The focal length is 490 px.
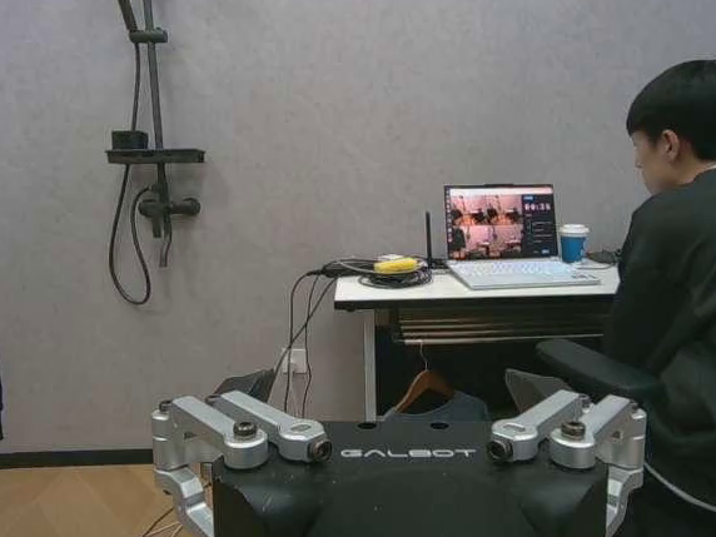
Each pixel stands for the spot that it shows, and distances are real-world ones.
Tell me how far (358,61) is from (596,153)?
0.848 m

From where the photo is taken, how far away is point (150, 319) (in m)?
1.722

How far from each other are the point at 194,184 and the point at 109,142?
0.305 meters

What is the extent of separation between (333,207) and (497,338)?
0.721m

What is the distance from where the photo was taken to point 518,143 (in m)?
1.617

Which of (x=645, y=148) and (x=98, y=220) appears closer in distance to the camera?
(x=645, y=148)

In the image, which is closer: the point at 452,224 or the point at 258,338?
the point at 452,224

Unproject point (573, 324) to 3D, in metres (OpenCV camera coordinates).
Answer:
(0.563, 0.147, 1.263)

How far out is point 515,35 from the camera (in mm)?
1555

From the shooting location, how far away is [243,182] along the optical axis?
5.373ft

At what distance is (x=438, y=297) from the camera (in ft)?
3.881

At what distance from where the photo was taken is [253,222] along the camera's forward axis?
5.451ft

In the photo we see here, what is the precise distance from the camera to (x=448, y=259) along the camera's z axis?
146.1 cm

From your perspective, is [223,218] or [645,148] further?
[223,218]

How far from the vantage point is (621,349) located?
2.840 feet

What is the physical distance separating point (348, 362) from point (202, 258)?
2.043 feet

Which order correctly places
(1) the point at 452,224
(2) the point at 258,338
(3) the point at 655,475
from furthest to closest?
(2) the point at 258,338 > (1) the point at 452,224 > (3) the point at 655,475

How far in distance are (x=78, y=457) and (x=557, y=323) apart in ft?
5.674

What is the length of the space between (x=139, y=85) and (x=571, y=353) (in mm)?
1483

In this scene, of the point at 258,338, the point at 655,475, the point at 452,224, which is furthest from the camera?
the point at 258,338

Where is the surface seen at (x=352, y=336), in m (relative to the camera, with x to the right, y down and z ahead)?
(-0.019, 0.236, 1.725)

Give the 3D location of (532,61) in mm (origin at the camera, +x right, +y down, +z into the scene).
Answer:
(568, -672, 1570)

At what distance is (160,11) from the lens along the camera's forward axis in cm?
154.1
